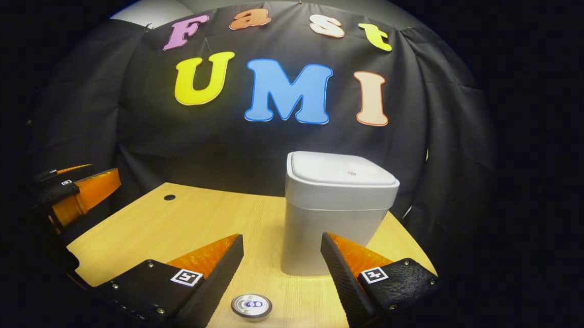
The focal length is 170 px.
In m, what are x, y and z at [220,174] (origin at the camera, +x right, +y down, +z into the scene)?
(-0.307, 0.050, 0.653)

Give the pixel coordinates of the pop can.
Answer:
[250,305]

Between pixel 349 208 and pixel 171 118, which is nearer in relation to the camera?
pixel 349 208

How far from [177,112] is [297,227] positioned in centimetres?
70.0

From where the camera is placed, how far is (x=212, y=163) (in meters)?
0.634

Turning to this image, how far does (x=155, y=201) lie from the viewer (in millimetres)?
457

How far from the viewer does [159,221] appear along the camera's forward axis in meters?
0.367

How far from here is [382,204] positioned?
226 mm

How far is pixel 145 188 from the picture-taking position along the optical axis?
0.574m

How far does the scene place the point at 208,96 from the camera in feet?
1.788

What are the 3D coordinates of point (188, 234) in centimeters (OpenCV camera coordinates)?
(-29.9, 23.4, 35.8)

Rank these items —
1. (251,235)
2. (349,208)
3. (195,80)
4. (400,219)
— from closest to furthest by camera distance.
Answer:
1. (349,208)
2. (251,235)
3. (195,80)
4. (400,219)

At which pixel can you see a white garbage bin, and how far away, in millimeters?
(334, 215), 221 millimeters

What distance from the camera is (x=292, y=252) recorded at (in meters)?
0.260

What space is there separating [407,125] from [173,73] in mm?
1165

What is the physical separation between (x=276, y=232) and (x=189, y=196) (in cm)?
40.4

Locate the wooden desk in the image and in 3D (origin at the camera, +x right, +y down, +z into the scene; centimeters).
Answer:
(189,225), at (-31.6, 21.8, 39.7)

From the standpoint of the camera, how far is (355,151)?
675 mm

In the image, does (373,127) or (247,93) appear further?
(373,127)

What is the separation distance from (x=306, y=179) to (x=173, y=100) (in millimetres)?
711
